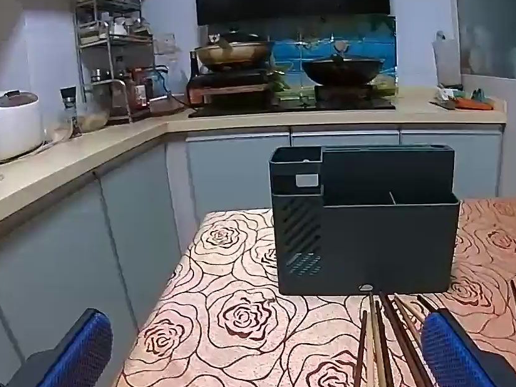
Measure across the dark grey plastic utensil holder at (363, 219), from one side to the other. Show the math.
Actual span: about 16.7 cm
Edges: (363, 147), (365, 292)
Apparent span = sqrt((365 - 363)^2 + (292 - 147)^2) = 145 px
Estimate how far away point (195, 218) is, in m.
1.416
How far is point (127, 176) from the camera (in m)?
1.062
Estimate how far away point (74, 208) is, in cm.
81.4
